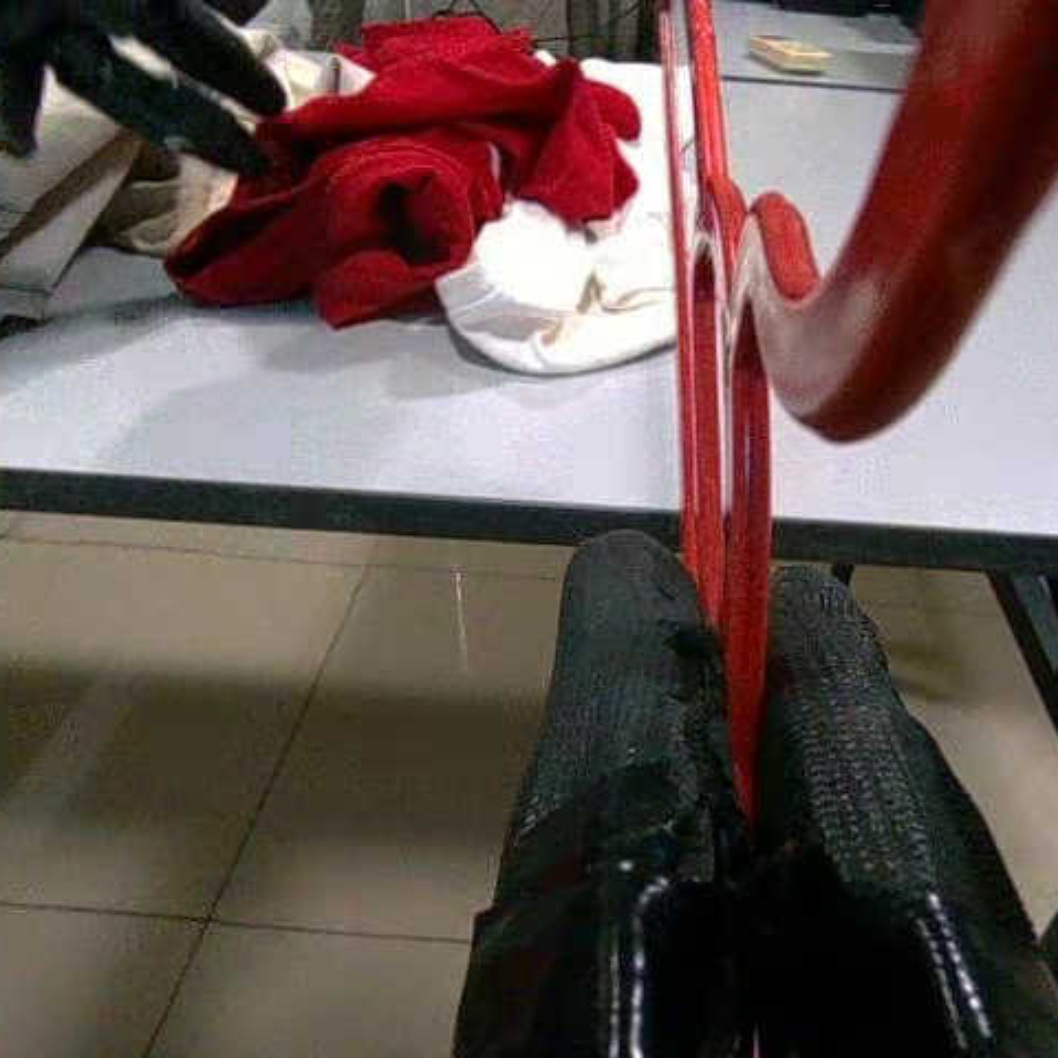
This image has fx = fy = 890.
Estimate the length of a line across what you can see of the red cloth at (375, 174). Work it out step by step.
Real span ≈ 19.4 cm
Endpoints: (171, 272), (582, 76)
Span in the image = √((582 - 171)² + (272 - 76)²) = 455 px
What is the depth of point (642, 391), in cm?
34.0
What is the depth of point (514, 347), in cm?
33.9
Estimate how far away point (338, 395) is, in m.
0.323
